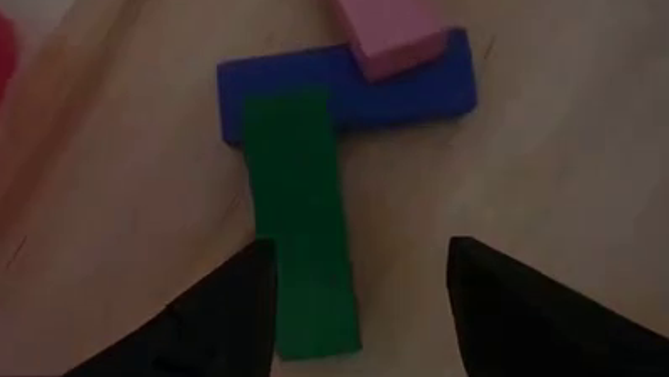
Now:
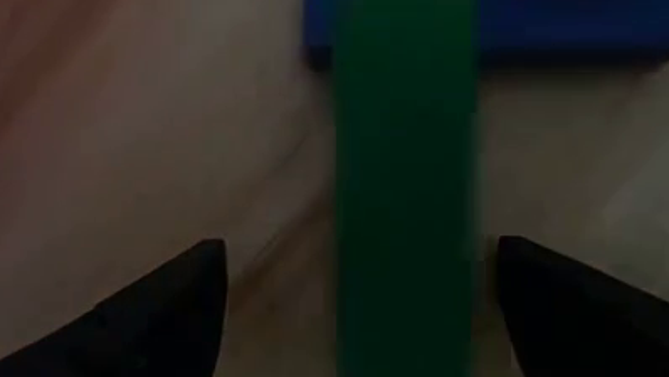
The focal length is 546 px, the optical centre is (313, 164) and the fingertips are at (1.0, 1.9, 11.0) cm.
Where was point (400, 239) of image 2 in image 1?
[301, 259]
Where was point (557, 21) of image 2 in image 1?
[384, 103]
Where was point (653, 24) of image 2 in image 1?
[444, 99]
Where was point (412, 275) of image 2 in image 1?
[312, 280]
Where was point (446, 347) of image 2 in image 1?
[338, 323]
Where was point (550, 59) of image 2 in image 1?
[384, 125]
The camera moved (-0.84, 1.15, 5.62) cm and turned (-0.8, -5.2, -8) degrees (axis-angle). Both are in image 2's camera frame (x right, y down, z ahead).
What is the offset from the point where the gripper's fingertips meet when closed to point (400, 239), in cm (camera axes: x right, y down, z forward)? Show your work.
Same point in image 1: (301, 259)
Lens distortion: small
Without the rotation = (301, 259) rotated by (0.8, 5.2, 8) degrees = (338, 252)
Parallax in x = 338 − 400 = -62 px
Pixels from centre = 338 − 313 = 25 px
Depth = (focal length × move right − pixels from centre × move ahead) ÷ parallax = (546 × (-0.84) − 25 × 5.62) ÷ (-62) = (-458.64 − 140.5) ÷ (-62) = -599.14 ÷ (-62) = 9.7 cm
Right of the camera = (x − centre x) × depth ÷ focal length = (400 − 313) × 9.7 ÷ 546 = 1.5 cm
Down from the camera = (y − centre y) × depth ÷ focal length = (239 − 164) × 9.7 ÷ 546 = 1.3 cm
From the fingertips = (right, down, depth) − fingertips = (1.5, 1.3, 9.7) − (1.0, 1.9, 11.0) = (0.5, -0.6, -1.3) cm
If I closed now, would that point be between the fingertips? yes
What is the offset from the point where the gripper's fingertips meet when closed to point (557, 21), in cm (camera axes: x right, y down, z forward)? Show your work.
Same point in image 1: (384, 103)
Lens distortion: small
Without the rotation = (384, 103) rotated by (0.8, 5.2, 8) degrees = (444, 108)
Parallax in x = 444 − 557 = -113 px
Pixels from centre = 444 − 313 = 131 px
Depth = (focal length × move right − pixels from centre × move ahead) ÷ parallax = (546 × (-0.84) − 131 × 5.62) ÷ (-113) = (-458.64 − 736.22) ÷ (-113) = -1194.86 ÷ (-113) = 10.6 cm
Right of the camera = (x − centre x) × depth ÷ focal length = (557 − 313) × 10.6 ÷ 546 = 4.7 cm
Down from the camera = (y − centre y) × depth ÷ focal length = (21 − 164) × 10.6 ÷ 546 = -2.8 cm
From the fingertips = (right, down, depth) − fingertips = (4.7, -2.8, 10.6) − (1.0, 1.9, 11.0) = (3.7, -4.7, -0.4) cm
If I closed now, would that point be between the fingertips? no
